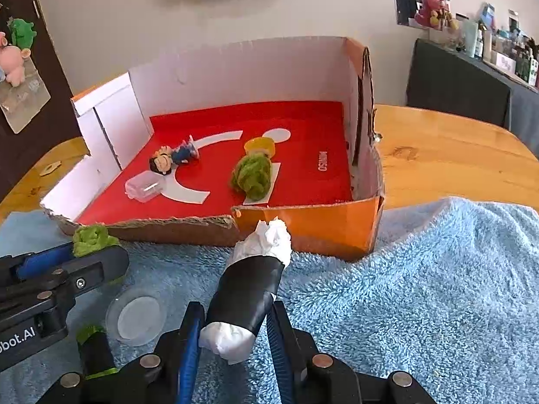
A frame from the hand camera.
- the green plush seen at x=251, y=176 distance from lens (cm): 20
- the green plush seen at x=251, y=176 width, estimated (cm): 3
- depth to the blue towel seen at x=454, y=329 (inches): 4
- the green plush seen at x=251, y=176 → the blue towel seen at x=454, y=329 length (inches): 7
